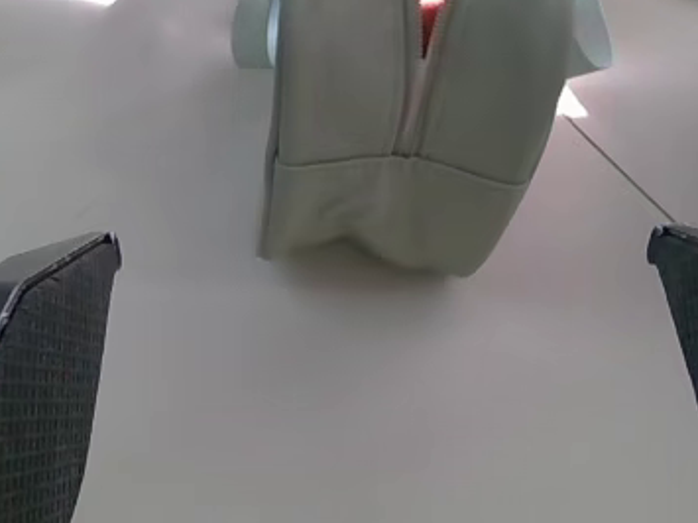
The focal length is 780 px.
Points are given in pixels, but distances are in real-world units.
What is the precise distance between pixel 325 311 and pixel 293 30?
4.81 inches

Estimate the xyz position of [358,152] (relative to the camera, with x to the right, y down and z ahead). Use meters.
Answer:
(0.003, -0.037, 0.262)

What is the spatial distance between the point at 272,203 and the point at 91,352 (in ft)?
0.639

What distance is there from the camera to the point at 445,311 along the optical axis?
318mm

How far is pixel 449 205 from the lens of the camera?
0.280 meters

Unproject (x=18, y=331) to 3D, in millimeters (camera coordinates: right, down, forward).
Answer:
(-30, 6, 70)

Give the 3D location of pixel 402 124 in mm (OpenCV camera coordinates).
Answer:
(17, -45, 256)

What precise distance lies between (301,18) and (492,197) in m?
0.093

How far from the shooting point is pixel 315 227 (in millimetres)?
289

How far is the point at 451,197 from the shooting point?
0.277 metres

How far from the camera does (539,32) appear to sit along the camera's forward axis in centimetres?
24.0

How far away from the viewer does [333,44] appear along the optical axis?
0.236 meters

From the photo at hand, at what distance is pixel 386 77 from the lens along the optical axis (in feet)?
0.805

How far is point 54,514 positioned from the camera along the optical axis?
0.074 m

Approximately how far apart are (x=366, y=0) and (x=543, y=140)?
0.249 feet

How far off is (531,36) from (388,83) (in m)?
0.046

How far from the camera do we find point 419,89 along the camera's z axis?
249mm

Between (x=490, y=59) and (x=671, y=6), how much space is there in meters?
0.303
